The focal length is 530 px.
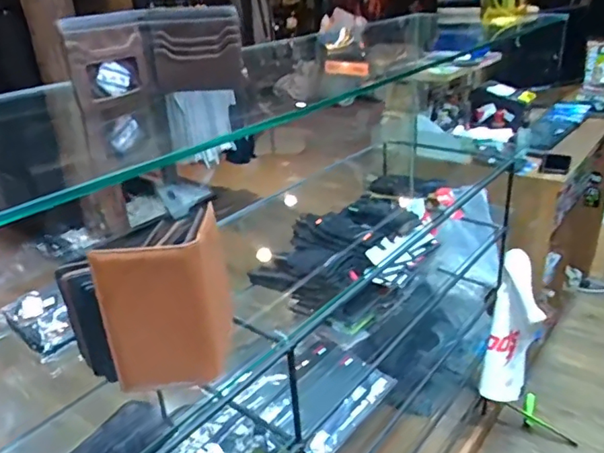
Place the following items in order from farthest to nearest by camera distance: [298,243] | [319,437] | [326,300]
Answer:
[298,243] > [326,300] > [319,437]

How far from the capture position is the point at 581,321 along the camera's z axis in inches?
80.50

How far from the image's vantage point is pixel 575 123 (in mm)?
1709

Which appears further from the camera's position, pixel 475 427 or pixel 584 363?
pixel 584 363

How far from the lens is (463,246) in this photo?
1.569 m

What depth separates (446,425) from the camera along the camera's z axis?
155.7cm

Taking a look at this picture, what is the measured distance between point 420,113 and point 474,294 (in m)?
0.543

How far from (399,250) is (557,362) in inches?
39.01

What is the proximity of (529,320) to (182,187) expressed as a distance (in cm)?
188.0

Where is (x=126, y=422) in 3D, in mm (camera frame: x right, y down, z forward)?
(-288, 322, 864)

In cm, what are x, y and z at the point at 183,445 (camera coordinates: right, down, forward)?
(-18.6, 34.4, 82.5)

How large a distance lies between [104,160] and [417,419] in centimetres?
182.1

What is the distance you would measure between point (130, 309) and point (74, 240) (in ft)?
7.909

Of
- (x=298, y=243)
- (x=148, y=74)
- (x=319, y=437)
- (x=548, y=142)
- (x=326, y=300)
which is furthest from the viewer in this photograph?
(x=548, y=142)

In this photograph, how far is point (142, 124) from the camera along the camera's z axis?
8.778ft

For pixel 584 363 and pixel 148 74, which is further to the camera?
pixel 584 363

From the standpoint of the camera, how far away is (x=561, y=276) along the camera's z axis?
219.0 centimetres

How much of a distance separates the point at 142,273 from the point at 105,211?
234.2 cm

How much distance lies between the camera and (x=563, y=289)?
2245 millimetres

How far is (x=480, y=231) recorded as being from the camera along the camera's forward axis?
1.531 metres

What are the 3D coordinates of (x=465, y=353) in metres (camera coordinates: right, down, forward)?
(0.529, 0.412, 1.697)

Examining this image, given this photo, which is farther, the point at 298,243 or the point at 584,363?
the point at 584,363

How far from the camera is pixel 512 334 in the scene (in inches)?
53.26
